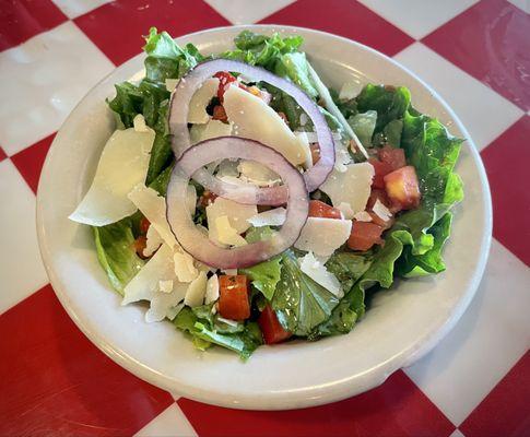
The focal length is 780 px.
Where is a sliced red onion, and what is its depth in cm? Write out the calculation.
Position in the image: (270, 79)
Edges: (176, 90), (331, 164)
Size in the image = √((331 - 176)² + (164 - 90)²) = 172 px
True size ≈ 8.1 cm
Depth = focal length · true size / size in the image = 780 · 8.1 / 172 = 36.7 cm
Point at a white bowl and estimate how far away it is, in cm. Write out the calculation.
Position in the image: (280, 364)
Edges: (40, 246), (480, 275)
Size in the image = √((480 - 40)² + (275 - 246)²) = 441 px
True size ≈ 19.1 cm
Depth = focal length · true size / size in the image = 780 · 19.1 / 441 = 33.8 cm
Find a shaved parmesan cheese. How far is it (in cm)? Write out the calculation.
Position in the image: (116, 178)
Edges: (92, 225), (140, 132)
Size in the image = √((140 - 92)² + (225 - 132)²) = 105 px
True size ≈ 5.0 cm
Depth = focal length · true size / size in the image = 780 · 5.0 / 105 = 37.1 cm
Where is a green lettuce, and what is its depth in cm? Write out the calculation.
Position in the image: (218, 334)
Edges: (174, 320), (260, 344)
Size in the image = √((260 - 174)² + (344 - 320)²) = 89 px
True size ≈ 3.9 cm
Depth = focal length · true size / size in the image = 780 · 3.9 / 89 = 34.2 cm
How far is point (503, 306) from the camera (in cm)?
38.6
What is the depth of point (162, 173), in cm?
37.7
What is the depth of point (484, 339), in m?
0.38
